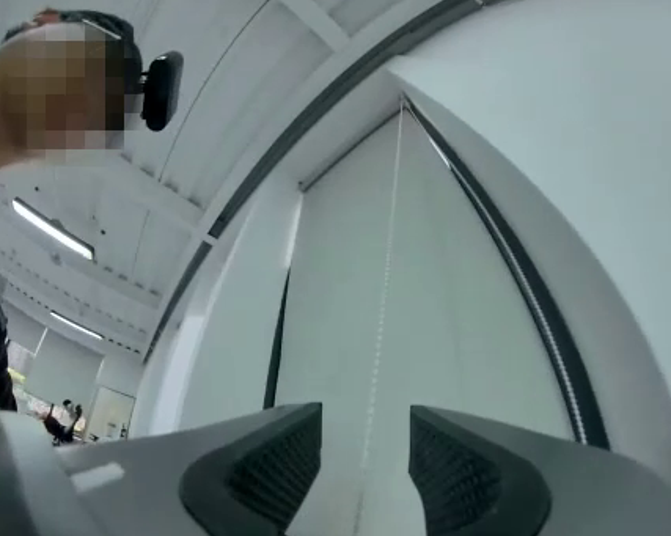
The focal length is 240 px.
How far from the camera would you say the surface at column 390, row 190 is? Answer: 72.3 cm
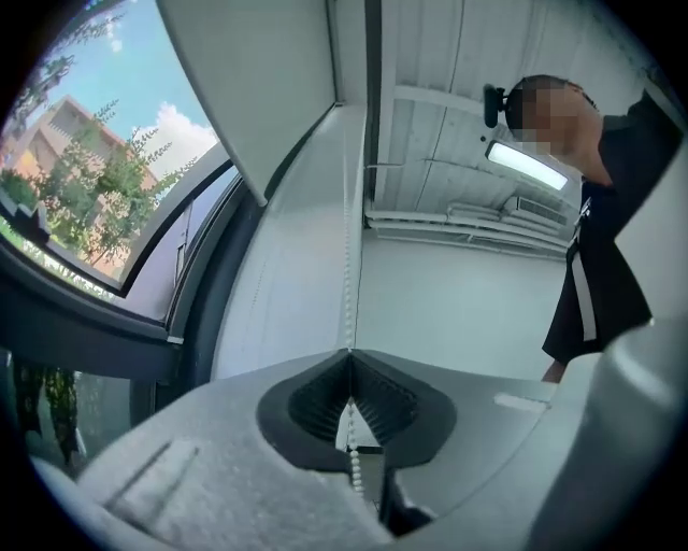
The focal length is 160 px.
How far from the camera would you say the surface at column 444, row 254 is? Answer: 193.1 cm
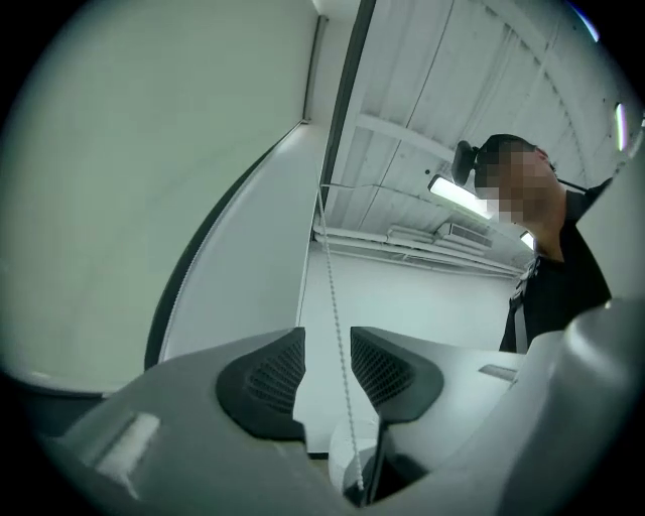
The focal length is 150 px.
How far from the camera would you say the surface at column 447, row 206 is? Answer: 161.6 cm
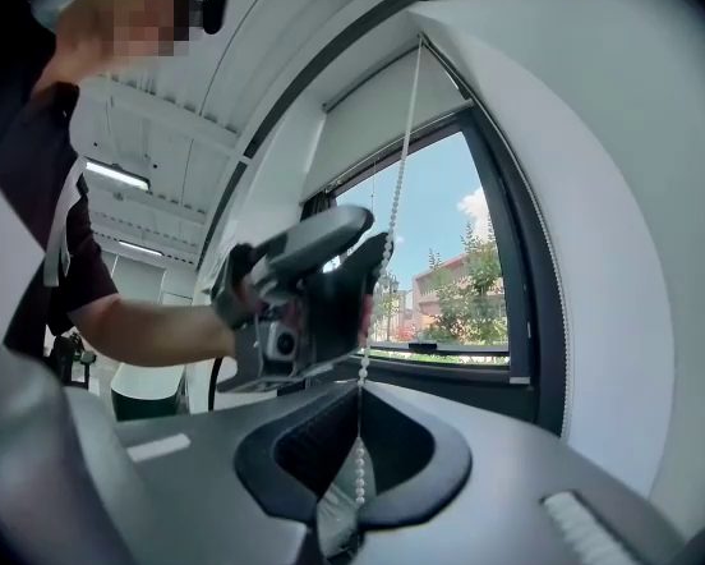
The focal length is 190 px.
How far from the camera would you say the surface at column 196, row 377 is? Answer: 101.1 cm
